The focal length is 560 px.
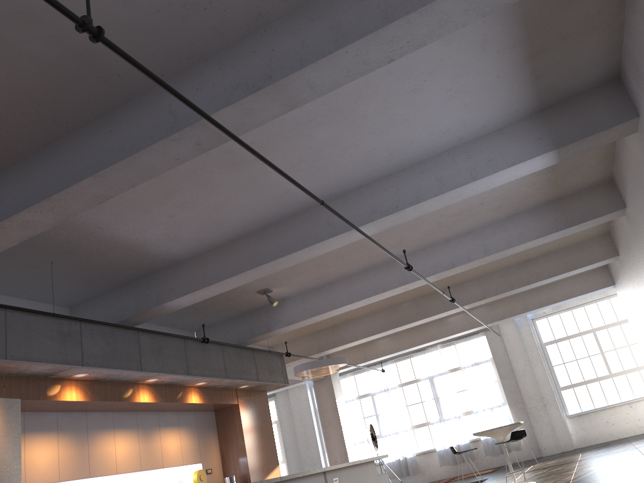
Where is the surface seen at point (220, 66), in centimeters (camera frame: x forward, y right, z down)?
(423, -95, -142)

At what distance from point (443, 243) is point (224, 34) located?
593 cm

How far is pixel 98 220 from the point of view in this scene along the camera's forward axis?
615 centimetres

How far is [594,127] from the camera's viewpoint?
5863 mm

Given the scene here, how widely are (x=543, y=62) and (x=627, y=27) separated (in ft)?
2.47

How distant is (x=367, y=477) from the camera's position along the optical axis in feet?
30.6

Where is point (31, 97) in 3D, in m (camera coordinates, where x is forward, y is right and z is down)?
(4.26, -2.40, -1.19)

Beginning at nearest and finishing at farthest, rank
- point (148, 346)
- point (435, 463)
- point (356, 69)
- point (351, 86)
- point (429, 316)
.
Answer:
1. point (356, 69)
2. point (351, 86)
3. point (148, 346)
4. point (429, 316)
5. point (435, 463)

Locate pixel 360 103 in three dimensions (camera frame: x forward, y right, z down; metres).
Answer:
(5.27, 0.14, -1.42)

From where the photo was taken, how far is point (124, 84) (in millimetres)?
4350

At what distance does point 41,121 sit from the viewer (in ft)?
14.8

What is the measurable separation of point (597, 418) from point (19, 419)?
560 inches

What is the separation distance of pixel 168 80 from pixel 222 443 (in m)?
7.71

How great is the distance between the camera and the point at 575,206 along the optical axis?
28.1 ft

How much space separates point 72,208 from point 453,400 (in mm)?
14066

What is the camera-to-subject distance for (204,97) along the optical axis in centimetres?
421

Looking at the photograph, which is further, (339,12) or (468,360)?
(468,360)

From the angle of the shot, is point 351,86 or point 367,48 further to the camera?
point 351,86

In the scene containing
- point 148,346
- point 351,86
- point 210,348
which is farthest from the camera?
point 210,348

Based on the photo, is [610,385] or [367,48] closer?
[367,48]

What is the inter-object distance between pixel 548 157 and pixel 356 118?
7.27 feet

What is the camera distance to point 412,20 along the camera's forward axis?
3714 millimetres

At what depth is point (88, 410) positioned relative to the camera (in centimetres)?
789
